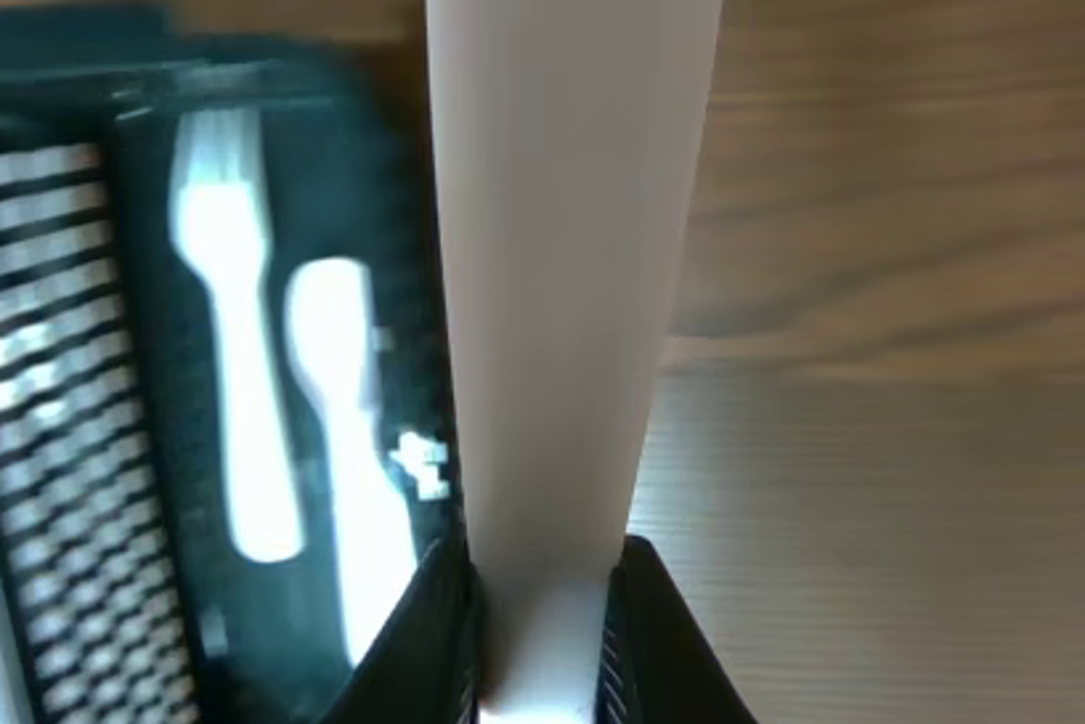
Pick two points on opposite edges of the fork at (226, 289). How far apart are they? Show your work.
True size ≈ 16.3 cm
Edges: (207, 109), (256, 560)
Size in the image = sqrt((256 - 207)^2 + (560 - 109)^2) = 454 px
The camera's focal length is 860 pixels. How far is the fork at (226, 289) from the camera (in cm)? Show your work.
Distance from the camera = focal length * true size / size in the image = 860 * 16.3 / 454 = 30.9 cm
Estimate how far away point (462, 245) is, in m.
0.07
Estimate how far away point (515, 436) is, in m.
0.08
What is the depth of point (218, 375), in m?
0.30
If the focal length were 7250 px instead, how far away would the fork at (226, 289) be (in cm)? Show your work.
Distance from the camera = focal length * true size / size in the image = 7250 * 16.3 / 454 = 260.3 cm
